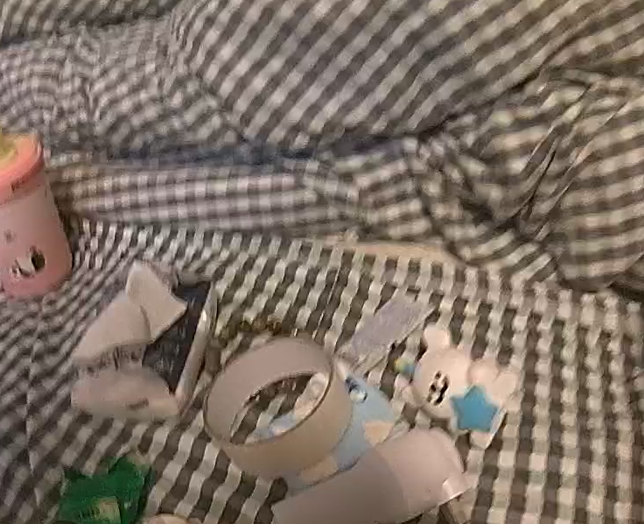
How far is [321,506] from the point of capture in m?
0.25

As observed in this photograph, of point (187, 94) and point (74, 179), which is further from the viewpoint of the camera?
point (74, 179)

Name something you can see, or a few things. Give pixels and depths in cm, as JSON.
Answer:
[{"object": "tape roll", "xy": [278, 408], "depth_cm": 32.8}, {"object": "white bear toy", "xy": [451, 385], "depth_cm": 29.2}, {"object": "green wrapper", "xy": [106, 499], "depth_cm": 25.3}, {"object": "bunched checked duvet", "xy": [456, 91], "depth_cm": 37.7}, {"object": "pink sippy bottle", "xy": [14, 218], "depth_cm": 40.8}]

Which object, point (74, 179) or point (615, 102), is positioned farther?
point (74, 179)

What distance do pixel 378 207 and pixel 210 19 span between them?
208mm

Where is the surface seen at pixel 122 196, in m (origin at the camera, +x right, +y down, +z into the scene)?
(-0.188, -0.067, 0.489)

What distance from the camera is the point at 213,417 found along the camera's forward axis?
298 mm

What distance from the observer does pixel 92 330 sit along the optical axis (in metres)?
0.30

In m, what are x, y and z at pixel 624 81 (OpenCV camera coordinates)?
(0.215, -0.142, 0.335)

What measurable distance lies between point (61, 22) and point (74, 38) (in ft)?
0.10

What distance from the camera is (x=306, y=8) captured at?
359 millimetres

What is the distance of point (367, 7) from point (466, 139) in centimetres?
12.8

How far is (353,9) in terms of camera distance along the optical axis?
353 millimetres

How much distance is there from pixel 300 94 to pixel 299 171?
7.3 centimetres

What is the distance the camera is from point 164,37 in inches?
17.53

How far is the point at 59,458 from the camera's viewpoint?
0.982ft

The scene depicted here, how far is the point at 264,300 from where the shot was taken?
1.355 ft

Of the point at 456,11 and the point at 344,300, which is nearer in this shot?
the point at 456,11
